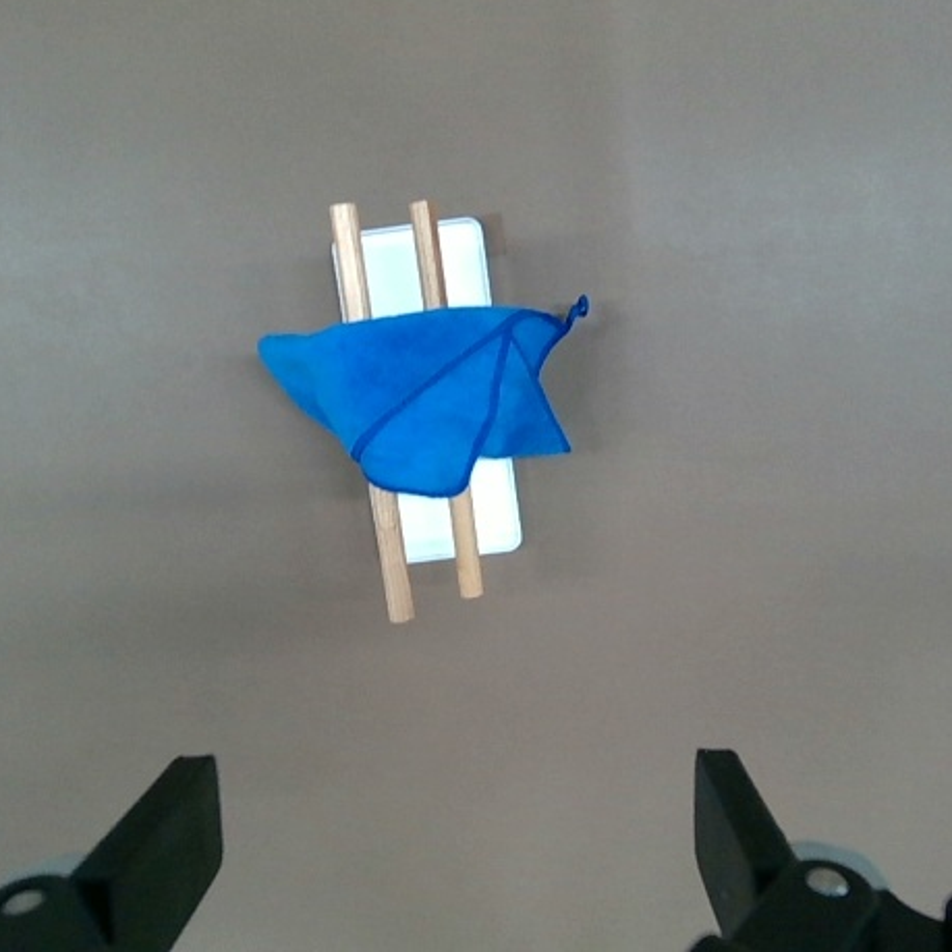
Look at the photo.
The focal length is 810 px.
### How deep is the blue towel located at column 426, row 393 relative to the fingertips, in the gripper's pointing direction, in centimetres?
28.9

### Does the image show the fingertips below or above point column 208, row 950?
above

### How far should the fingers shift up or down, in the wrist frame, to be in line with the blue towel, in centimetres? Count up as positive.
7.6

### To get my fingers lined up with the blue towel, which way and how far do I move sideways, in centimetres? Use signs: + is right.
-3.8

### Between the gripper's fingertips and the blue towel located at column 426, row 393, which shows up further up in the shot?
the blue towel located at column 426, row 393

